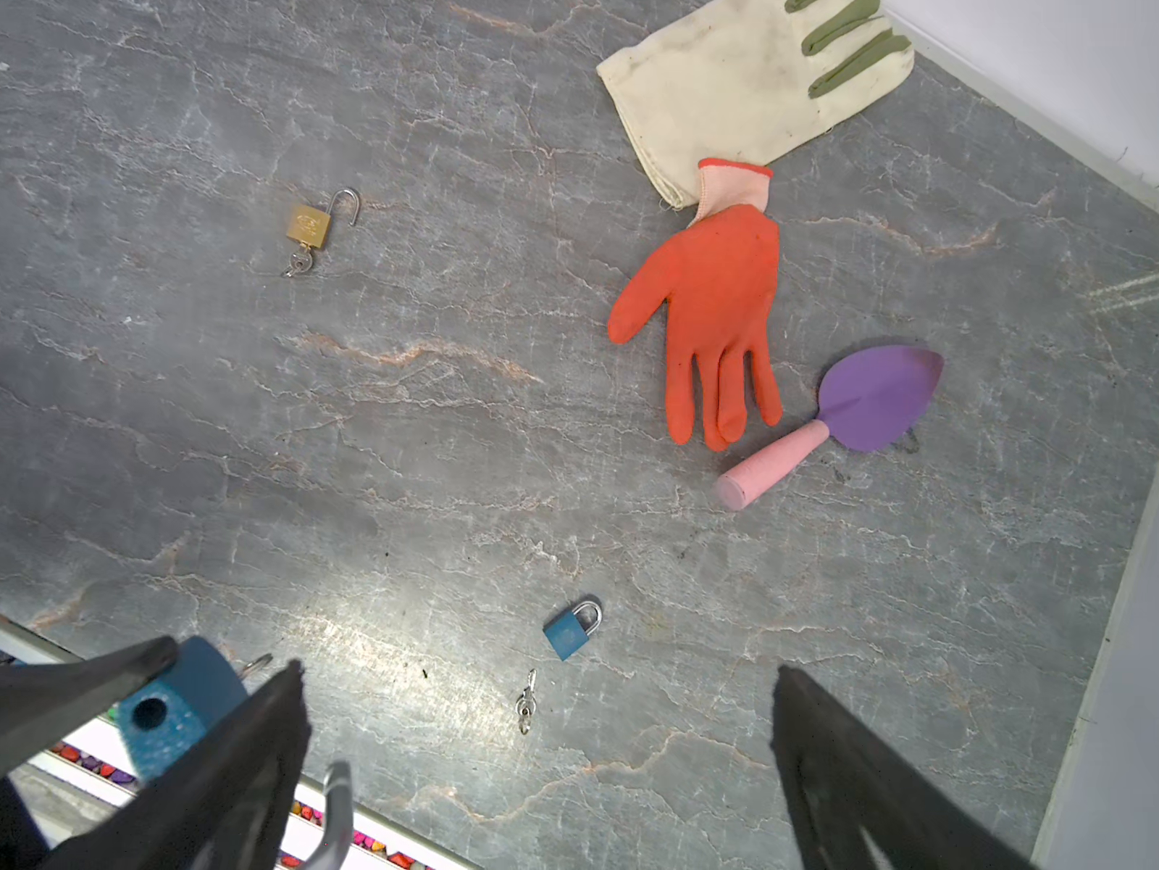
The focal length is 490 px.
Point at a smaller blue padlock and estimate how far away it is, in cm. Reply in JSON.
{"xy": [571, 629], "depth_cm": 34.4}
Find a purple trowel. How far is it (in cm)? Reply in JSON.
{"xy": [873, 399], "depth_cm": 38.5}
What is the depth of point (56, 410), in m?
0.330
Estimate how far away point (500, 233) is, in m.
0.373
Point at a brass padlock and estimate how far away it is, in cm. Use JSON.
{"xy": [314, 225], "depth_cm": 34.9}
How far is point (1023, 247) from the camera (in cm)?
42.5
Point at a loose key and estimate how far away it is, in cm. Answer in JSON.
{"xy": [524, 700], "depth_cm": 34.7}
